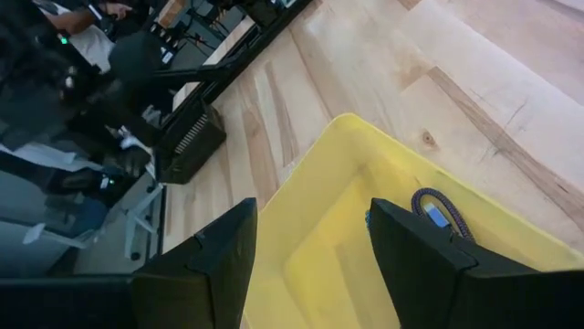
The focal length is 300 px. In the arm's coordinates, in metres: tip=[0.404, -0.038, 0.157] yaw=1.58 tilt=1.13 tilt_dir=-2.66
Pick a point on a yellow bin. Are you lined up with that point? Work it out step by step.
Yellow bin: pixel (317, 286)
Going straight down, the gripper lands at: (464, 281)
Error right in the picture: about -0.128 m
Error up in the picture: about 0.012 m
Picture right, in the arm's axes = (cos(yaw), sin(yaw)) = (cos(1.58), sin(1.58)) = (-0.009, 1.000)
Picture up, in the arm's axes = (-sin(yaw), cos(yaw)) = (-1.000, -0.009)
Move = error right * picture right + error up * picture up = -0.128 * (-0.009, 1.000) + 0.012 * (-1.000, -0.009) = (-0.011, -0.128) m
New position = tip + move = (0.404, -0.038) + (-0.011, -0.128) = (0.393, -0.166) m
Distance to move = sqrt((-0.011)^2 + (-0.128)^2) = 0.128 m
Lined up (within 0.02 m)? 0.128 >= 0.02, so no
